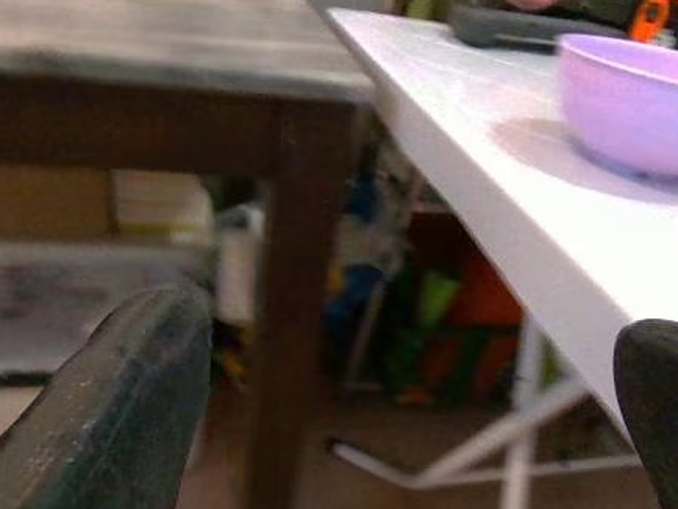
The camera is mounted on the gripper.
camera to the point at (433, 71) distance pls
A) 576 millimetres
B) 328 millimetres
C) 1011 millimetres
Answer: A) 576 millimetres
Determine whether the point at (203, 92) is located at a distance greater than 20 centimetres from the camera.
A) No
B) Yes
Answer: B) Yes
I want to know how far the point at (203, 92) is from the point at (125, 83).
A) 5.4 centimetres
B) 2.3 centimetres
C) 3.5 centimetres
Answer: A) 5.4 centimetres
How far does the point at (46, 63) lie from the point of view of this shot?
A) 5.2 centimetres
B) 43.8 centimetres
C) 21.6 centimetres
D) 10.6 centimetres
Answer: B) 43.8 centimetres
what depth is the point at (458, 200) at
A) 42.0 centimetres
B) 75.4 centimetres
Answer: A) 42.0 centimetres
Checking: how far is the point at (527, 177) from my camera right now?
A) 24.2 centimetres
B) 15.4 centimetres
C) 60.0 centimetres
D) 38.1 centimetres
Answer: D) 38.1 centimetres
